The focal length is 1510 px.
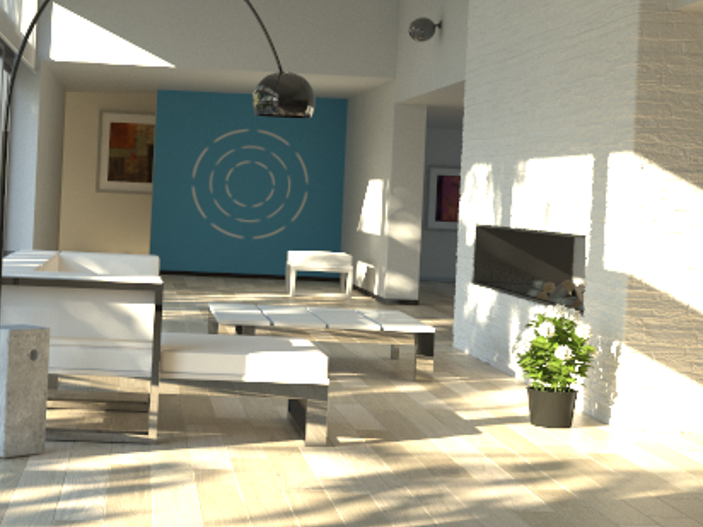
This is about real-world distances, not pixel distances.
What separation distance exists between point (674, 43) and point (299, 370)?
2.43m

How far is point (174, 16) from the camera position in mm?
14386

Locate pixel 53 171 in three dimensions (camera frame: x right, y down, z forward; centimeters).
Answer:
(-341, -105, 1712)

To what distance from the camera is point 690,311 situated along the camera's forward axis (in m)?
7.17

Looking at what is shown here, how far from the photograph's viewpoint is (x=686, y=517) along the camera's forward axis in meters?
5.21

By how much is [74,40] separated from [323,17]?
241cm

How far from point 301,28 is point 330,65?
0.46 meters

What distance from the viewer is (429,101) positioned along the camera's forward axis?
14213mm

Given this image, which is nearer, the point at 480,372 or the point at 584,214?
the point at 584,214

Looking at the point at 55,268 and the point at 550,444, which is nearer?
the point at 550,444

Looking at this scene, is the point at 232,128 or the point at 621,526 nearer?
the point at 621,526

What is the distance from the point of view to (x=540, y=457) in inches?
246

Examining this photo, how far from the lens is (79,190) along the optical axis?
70.5 ft

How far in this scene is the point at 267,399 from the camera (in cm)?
751

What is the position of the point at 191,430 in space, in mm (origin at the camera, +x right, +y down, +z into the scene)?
(-678, 707, 6418)

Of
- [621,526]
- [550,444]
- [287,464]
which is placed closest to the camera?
[621,526]

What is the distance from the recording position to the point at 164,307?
1293 cm

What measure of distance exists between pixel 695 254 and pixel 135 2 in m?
8.41

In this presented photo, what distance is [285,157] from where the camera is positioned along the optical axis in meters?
18.0

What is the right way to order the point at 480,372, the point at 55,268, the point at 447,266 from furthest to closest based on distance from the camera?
1. the point at 447,266
2. the point at 480,372
3. the point at 55,268

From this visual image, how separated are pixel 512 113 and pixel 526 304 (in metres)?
1.25

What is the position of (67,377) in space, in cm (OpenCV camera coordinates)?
(-114, 46, 603)

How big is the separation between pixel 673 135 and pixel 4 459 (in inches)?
136
